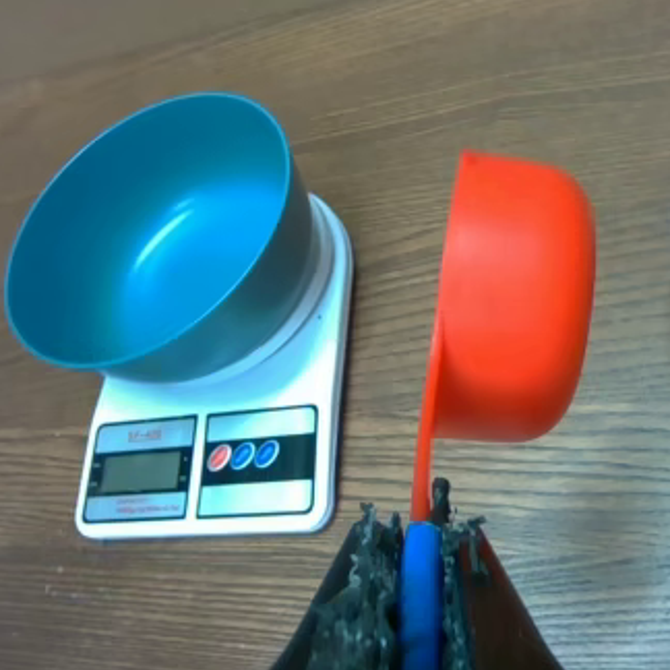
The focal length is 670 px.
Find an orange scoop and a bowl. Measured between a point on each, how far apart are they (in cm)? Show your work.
Orange scoop: at (518, 249), depth ≈ 12.3 cm
Bowl: at (160, 265), depth ≈ 41.1 cm
Gap in the image plane ≈ 18.6 cm
Depth gap = 41.1 − 12.3 = 28.8 cm
Distance = √(gap in the image plane² + depth gap²) = √(18.6² + 28.8²) = 34.3 cm
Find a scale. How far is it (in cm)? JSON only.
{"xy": [209, 458], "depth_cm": 35.6}
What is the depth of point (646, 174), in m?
0.387
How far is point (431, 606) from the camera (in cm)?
7.4
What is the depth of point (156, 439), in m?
0.371
